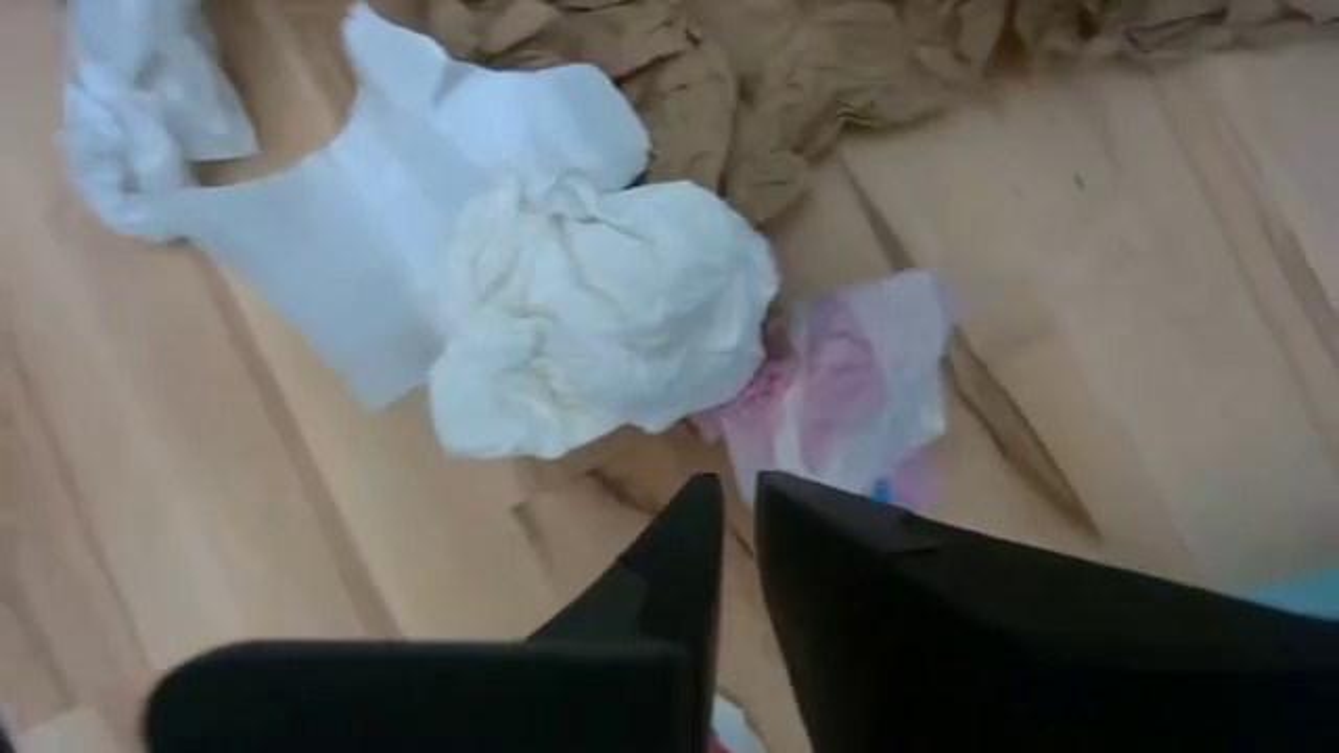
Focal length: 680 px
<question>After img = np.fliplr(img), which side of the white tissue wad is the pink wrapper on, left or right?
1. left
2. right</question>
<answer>1</answer>
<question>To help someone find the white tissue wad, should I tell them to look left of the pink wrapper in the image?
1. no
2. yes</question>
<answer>2</answer>
